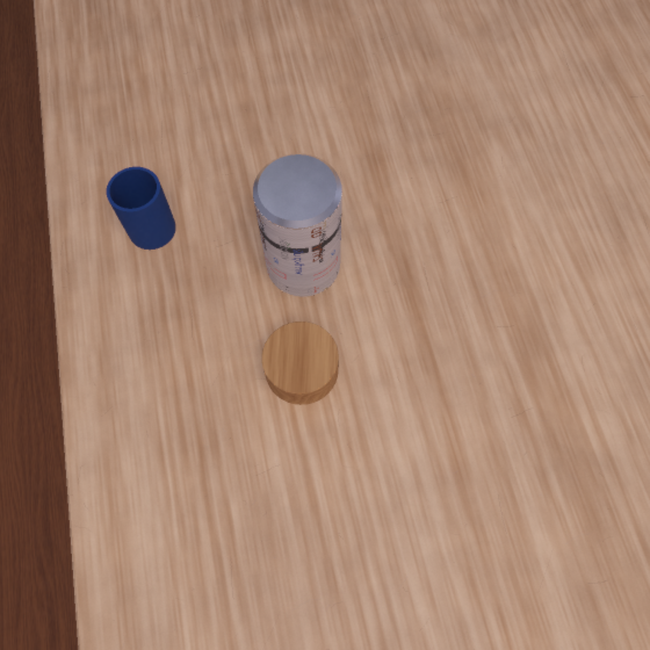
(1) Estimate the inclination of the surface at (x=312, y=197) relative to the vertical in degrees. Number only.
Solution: 90
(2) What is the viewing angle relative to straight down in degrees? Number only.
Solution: 23
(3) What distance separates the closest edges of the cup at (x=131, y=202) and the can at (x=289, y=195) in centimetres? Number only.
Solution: 9
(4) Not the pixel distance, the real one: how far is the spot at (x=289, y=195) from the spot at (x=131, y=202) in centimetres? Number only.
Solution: 19
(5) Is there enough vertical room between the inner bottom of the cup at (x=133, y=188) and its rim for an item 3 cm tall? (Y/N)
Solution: Y
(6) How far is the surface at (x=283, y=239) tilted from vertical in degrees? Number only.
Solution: 0
